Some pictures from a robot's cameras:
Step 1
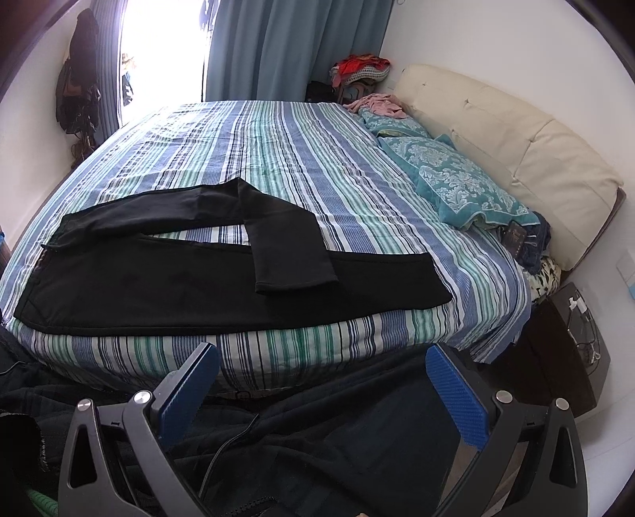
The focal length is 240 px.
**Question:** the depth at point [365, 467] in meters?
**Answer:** 0.154 meters.

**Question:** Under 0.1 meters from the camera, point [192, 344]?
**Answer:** No.

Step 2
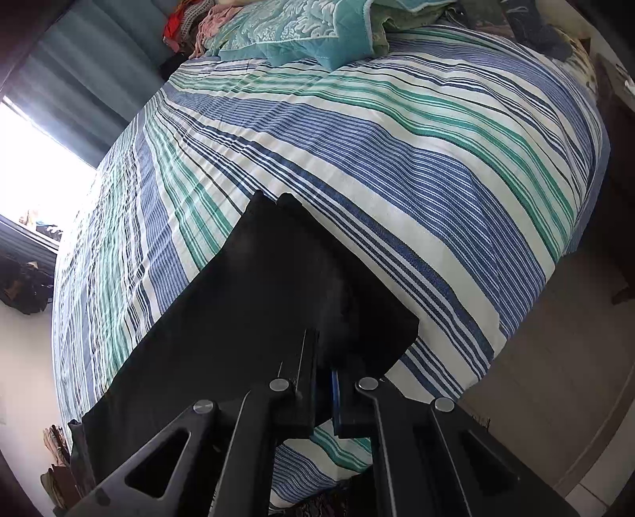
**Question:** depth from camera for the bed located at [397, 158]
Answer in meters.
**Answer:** 0.150 meters.

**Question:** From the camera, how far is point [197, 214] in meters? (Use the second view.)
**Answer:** 0.229 meters.

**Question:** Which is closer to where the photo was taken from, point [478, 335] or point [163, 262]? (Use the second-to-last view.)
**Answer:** Point [163, 262].

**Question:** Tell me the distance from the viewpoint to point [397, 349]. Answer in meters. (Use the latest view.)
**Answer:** 0.115 meters.

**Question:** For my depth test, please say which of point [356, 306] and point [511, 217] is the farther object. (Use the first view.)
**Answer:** Point [511, 217].

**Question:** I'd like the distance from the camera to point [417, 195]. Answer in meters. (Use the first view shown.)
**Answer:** 0.728 meters.

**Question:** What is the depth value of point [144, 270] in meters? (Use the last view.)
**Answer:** 0.255 meters.

